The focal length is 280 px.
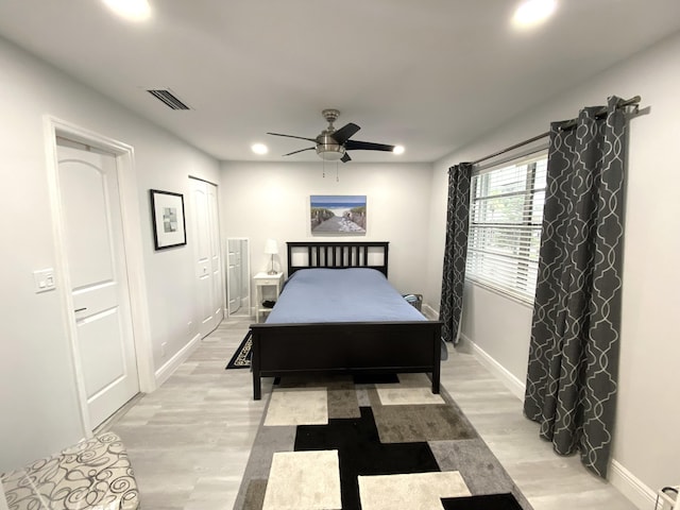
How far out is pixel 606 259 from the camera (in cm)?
160

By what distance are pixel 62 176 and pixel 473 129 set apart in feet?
11.2

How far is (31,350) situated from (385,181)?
4.24 m

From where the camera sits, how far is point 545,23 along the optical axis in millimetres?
1306

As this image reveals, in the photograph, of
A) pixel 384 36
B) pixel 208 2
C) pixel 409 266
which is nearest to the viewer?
pixel 208 2

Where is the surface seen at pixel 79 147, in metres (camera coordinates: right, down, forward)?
(-1.83, -0.76, 1.97)

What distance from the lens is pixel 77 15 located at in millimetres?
1254

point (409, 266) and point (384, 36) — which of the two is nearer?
point (384, 36)

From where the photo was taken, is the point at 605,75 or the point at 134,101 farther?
the point at 134,101

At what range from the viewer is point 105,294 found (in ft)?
7.22

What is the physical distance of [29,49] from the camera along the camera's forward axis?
1.51 meters

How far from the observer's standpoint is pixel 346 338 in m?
2.47

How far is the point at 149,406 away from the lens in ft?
7.78

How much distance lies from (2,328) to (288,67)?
2.06m

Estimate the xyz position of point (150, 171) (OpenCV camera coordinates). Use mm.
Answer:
(-1768, -777, 2615)

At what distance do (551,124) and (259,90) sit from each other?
6.70 feet

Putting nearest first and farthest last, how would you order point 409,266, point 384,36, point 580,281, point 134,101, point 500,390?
point 384,36
point 580,281
point 134,101
point 500,390
point 409,266

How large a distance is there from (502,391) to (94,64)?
390 cm

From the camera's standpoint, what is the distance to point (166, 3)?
3.89ft

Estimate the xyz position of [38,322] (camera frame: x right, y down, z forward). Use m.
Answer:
(-1.70, 0.38, 1.59)

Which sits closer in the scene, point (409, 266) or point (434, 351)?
point (434, 351)

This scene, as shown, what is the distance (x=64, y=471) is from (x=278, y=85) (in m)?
2.33

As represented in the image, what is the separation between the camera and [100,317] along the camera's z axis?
2.15 metres
